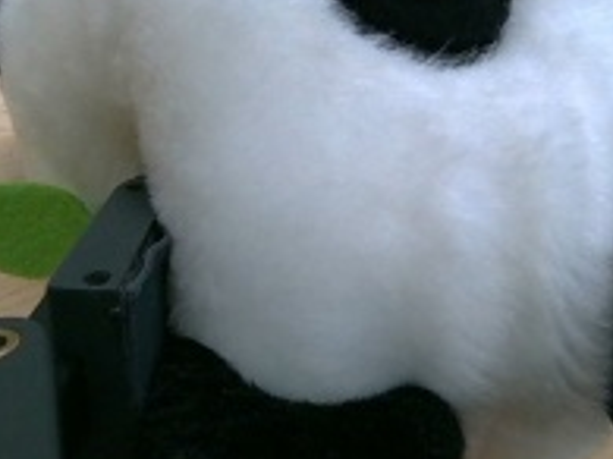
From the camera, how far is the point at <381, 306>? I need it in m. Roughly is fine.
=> I'd say 0.07 m.
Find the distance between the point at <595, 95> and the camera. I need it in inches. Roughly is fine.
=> Estimated at 3 in.
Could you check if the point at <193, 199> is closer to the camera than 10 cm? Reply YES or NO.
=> YES
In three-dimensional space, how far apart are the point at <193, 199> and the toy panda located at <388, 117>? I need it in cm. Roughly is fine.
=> Just about 2 cm.
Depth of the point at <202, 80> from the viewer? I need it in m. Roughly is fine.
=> 0.07 m, roughly.
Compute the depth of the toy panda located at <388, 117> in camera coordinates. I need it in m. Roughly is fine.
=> Close to 0.07 m.
